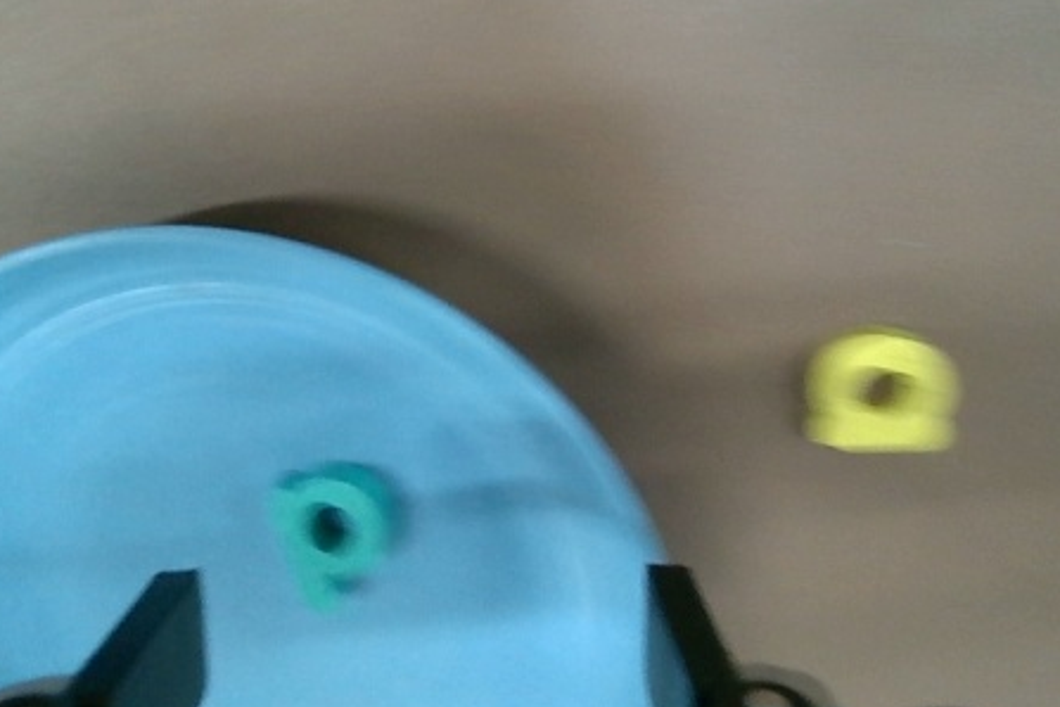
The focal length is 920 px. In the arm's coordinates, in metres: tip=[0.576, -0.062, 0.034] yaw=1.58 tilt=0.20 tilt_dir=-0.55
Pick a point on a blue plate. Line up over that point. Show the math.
Blue plate: at (77, 432)
Spot straight below the gripper: (454, 496)
Gap right in the image ~ -0.086 m
Gap up in the image ~ 0.012 m
Image right, in the arm's axes = (cos(yaw), sin(yaw)) = (cos(1.58), sin(1.58)) = (-0.009, 1.000)
Image up, in the arm's axes = (-sin(yaw), cos(yaw)) = (-1.000, -0.009)
Move = gap right * image right + gap up * image up = -0.086 * (-0.009, 1.000) + 0.012 * (-1.000, -0.009) = (-0.011, -0.086) m
Target = tip + move = (0.576, -0.062) + (-0.011, -0.086) = (0.565, -0.148) m
Distance to move = sqrt((-0.011)**2 + (-0.086)**2) = 0.087 m
Lined up before the move (within 0.02 m)? 0.087 >= 0.02, so no
